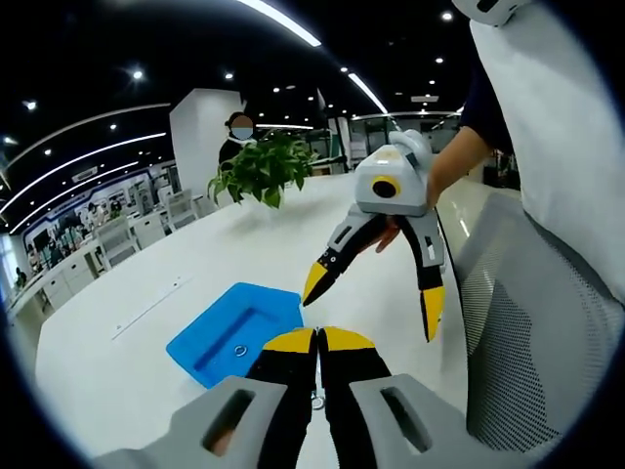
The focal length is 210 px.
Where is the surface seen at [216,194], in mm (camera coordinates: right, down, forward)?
(-352, -143, 654)

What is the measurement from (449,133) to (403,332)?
6661 mm

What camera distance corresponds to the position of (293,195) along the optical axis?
3.990 feet

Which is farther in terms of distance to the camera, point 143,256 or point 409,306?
point 143,256

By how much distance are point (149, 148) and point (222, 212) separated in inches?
192.94

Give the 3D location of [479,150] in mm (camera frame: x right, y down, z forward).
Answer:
(248, -129, 219)

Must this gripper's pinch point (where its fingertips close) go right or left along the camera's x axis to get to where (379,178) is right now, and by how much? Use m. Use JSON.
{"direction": "right", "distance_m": 0.054}

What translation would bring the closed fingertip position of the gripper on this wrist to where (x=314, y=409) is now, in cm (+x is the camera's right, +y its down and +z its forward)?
(-0.5, 12.0, 4.0)

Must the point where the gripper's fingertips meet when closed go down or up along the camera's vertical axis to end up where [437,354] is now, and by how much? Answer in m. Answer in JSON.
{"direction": "down", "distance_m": 0.083}

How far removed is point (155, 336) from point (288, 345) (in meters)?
0.35

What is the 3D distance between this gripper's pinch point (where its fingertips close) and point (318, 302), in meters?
0.21

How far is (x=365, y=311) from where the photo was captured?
28.5cm

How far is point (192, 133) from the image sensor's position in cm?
261.8

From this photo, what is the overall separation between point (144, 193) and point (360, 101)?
216.42 inches

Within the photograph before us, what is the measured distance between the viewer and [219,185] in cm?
65.4

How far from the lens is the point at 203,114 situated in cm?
253.7

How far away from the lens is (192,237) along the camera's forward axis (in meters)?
0.78

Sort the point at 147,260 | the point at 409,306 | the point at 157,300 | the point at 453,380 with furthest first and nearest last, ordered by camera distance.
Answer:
the point at 147,260 > the point at 157,300 > the point at 409,306 > the point at 453,380

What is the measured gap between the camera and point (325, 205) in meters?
0.88

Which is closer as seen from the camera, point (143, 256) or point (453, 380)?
point (453, 380)

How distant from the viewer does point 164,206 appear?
2370 millimetres

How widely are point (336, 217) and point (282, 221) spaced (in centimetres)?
20.2

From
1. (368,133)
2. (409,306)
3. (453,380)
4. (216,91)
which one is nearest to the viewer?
(453,380)

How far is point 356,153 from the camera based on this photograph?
18.727 ft

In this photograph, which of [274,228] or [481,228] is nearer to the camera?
[481,228]

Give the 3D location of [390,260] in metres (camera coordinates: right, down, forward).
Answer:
(0.151, 0.050, 0.402)

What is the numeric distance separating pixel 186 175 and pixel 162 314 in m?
3.56
